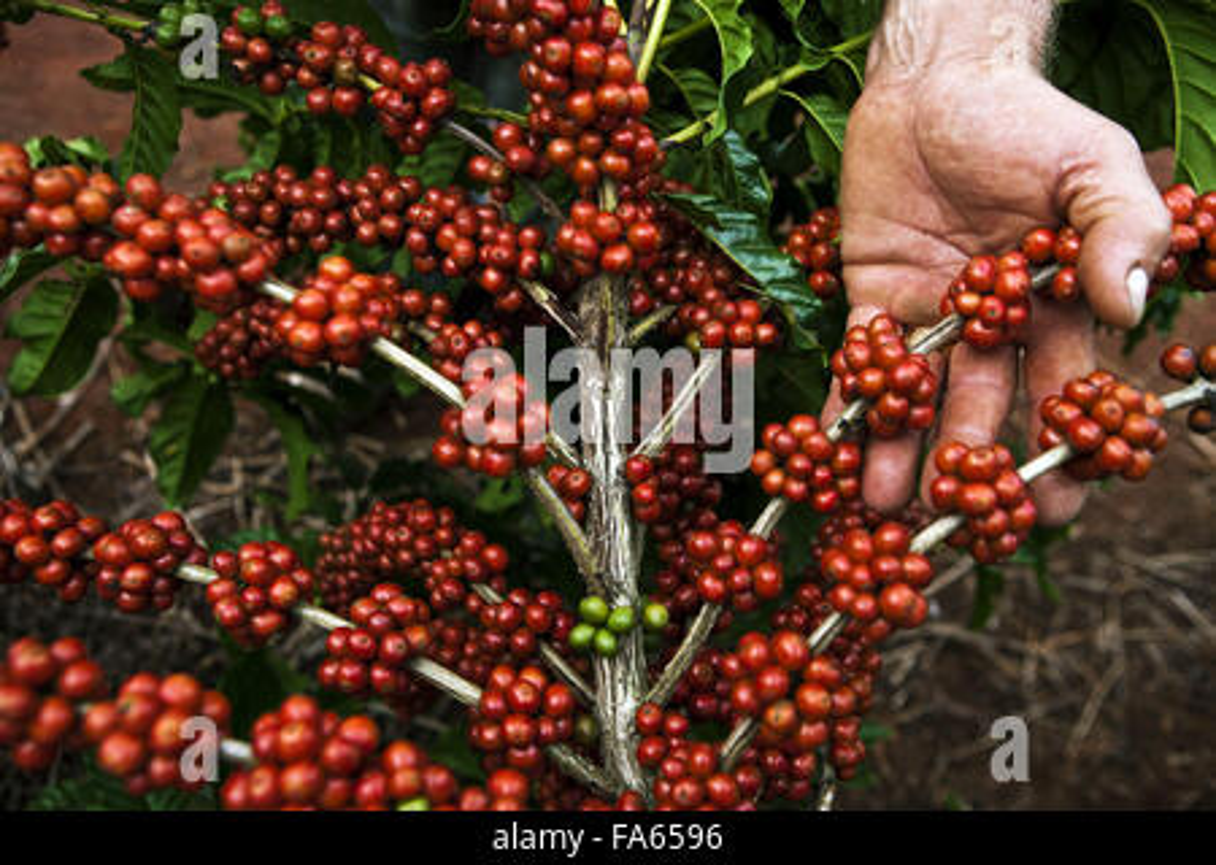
Query: Find the depth of point (920, 295). (Unit: inches) Use a full sentence.
Result: Seen from the camera, point (920, 295) lies at a depth of 22.5 in.
Query: Tell me how far into the scene the green leaf located at (755, 258) sits, measured from the camera. (Unit: inches) Use a full sentence.
Result: The estimated depth of the green leaf located at (755, 258) from the camera is 18.2 in.
Query: Checking: how far is the cluster of coffee berries located at (341, 74) from my camera right now? (Unit: inches) Use a full sentence.
Result: Along the camera's viewing axis, the cluster of coffee berries located at (341, 74) is 18.0 in out.
Query: which one is more distant point (482, 260) or point (1193, 131)
Use a full sentence.
Result: Measured from the camera, the farther of point (482, 260) and point (1193, 131) is point (1193, 131).
Query: Tell me how far into the scene point (498, 441) sits, measured from the camera. (Unit: inches) Use a full sentence.
Result: The estimated depth of point (498, 441) from the camera is 16.2 in.
